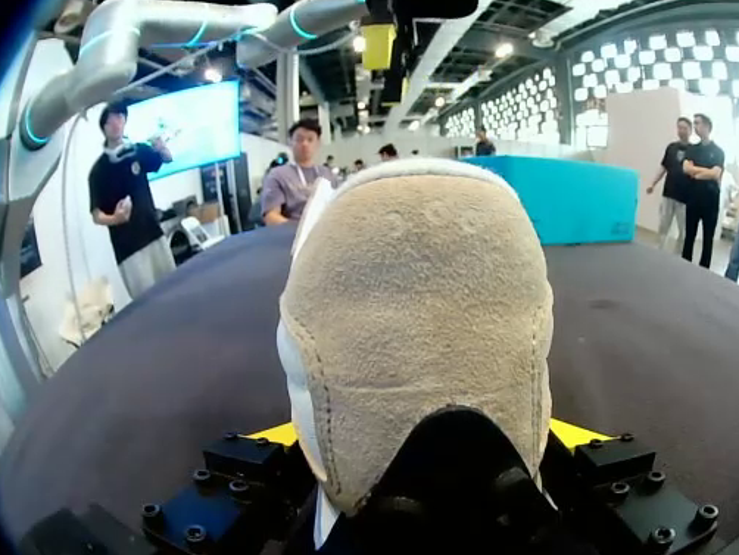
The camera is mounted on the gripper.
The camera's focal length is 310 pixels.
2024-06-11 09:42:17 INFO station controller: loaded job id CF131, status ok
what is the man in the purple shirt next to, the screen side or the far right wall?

he's behind the table on the screen side, near the person in black standing by the screen.

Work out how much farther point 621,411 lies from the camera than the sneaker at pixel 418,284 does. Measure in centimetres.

5 centimetres

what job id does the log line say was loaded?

the job id loaded was CF131.

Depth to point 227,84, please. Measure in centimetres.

185 centimetres

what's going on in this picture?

a gripper is holding a beige and white shoe over a dark table, with several people, a robot arm and a bright screen in a big indoor hall behind it.

